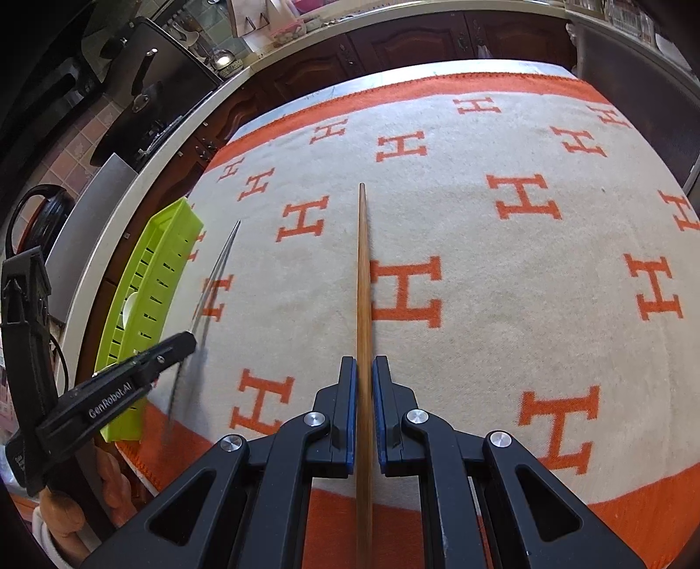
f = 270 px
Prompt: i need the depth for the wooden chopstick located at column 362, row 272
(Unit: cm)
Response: ~15.8 cm

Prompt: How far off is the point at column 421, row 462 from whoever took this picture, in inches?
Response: ~2.6 in

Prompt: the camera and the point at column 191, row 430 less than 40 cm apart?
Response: yes

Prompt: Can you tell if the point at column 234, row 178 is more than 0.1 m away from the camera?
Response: yes

